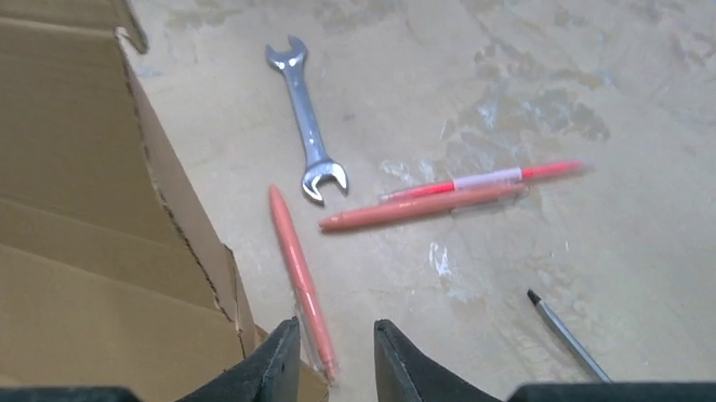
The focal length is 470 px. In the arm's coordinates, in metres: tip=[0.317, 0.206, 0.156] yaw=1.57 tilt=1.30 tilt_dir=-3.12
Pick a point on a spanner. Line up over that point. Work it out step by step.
Spanner: pixel (323, 168)
Where the gripper would land: (356, 393)
Offset right in the picture ≈ -0.022 m
Offset up in the picture ≈ 0.158 m
Picture right, in the arm's axes = (cos(yaw), sin(yaw)) = (cos(1.57), sin(1.57)) = (0.001, 1.000)
Picture up, in the arm's axes = (-sin(yaw), cos(yaw)) = (-1.000, 0.001)
Move = offset right × picture right + offset up × picture up = -0.022 × (0.001, 1.000) + 0.158 × (-1.000, 0.001) = (-0.158, -0.022) m
New position = tip + move = (0.317, 0.206) + (-0.158, -0.022) = (0.159, 0.184) m
Distance to move = √((-0.158)² + (-0.022)²) = 0.160 m
Lined up before moving (within 0.02 m)? 0.160 ≥ 0.02, so no
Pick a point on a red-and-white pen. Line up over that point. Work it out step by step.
Red-and-white pen: pixel (512, 175)
Where the gripper would land: (356, 393)
Offset right in the picture ≈ 0.111 m
Offset up in the picture ≈ 0.143 m
Picture right, in the arm's axes = (cos(yaw), sin(yaw)) = (cos(1.57), sin(1.57)) = (0.001, 1.000)
Picture up, in the arm's axes = (-sin(yaw), cos(yaw)) = (-1.000, 0.001)
Move = offset right × picture right + offset up × picture up = 0.111 × (0.001, 1.000) + 0.143 × (-1.000, 0.001) = (-0.143, 0.111) m
New position = tip + move = (0.317, 0.206) + (-0.143, 0.111) = (0.174, 0.317) m
Distance to move = √((-0.143)² + 0.111²) = 0.181 m
Lined up before moving (within 0.02 m)? 0.181 ≥ 0.02, so no
